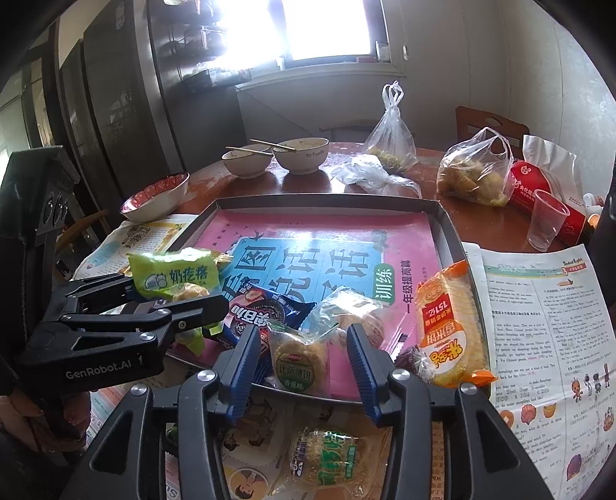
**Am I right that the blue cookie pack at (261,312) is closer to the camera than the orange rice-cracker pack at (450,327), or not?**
No

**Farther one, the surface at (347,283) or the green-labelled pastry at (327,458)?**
The surface at (347,283)

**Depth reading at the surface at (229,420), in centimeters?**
About 6.3 cm

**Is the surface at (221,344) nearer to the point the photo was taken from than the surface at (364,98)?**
Yes

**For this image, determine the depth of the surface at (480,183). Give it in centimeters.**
About 28.6 cm

